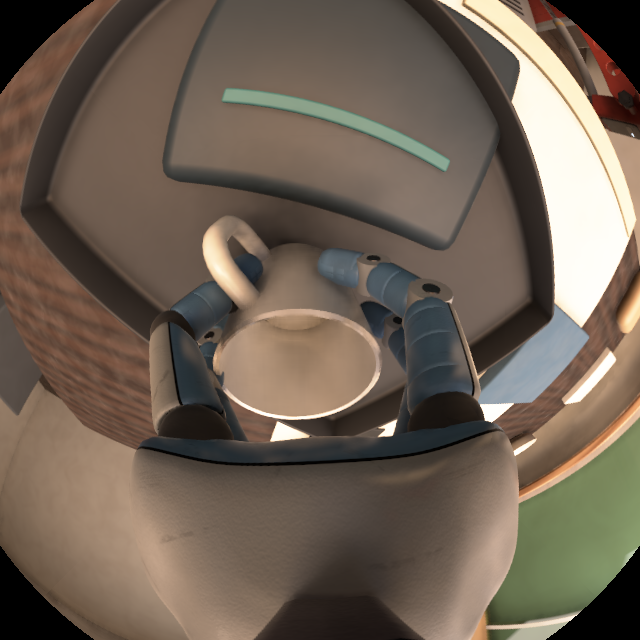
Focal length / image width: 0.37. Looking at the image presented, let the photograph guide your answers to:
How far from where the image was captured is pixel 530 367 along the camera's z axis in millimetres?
261

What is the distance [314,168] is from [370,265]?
7.0 centimetres

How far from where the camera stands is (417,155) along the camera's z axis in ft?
0.350

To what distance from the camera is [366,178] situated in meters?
0.120

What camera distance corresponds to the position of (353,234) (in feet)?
0.527

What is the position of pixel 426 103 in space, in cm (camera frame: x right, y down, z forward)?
(6.3, -12.8, 8.7)

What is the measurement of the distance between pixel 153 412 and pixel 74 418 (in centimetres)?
426.7

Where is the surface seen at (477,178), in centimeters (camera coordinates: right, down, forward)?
(10.7, -9.6, 11.5)

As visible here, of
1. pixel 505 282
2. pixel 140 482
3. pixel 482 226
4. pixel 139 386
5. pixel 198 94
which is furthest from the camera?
pixel 139 386

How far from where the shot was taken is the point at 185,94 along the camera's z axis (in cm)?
7.6

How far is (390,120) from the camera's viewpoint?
9.7cm

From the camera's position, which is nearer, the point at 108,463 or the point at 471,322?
the point at 471,322

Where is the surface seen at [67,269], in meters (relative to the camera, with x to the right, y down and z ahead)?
(-0.212, -0.042, 0.112)

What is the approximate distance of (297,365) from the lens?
0.553 ft

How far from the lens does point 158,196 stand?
129mm

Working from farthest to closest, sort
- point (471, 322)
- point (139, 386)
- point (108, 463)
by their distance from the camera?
point (108, 463)
point (139, 386)
point (471, 322)

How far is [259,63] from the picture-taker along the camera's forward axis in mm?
71

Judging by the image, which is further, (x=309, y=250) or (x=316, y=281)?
(x=309, y=250)

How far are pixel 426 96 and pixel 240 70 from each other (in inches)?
4.25

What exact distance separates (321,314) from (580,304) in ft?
1.469

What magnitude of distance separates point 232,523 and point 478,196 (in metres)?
0.218

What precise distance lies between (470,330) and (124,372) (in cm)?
45.8

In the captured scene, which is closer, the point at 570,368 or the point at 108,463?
the point at 570,368
